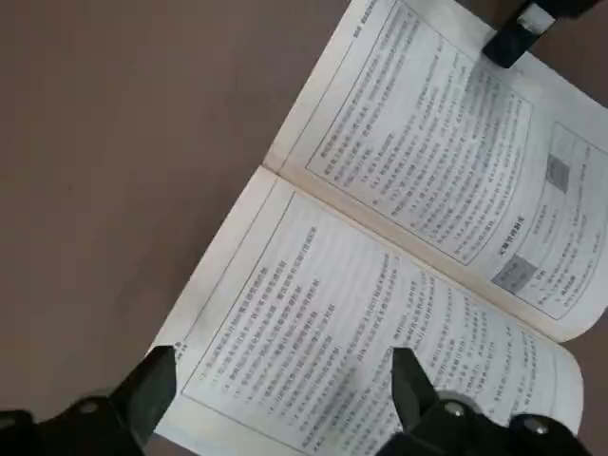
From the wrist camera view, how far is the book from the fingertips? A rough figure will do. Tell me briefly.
From the end effector fingertips to the book it is 5 inches.

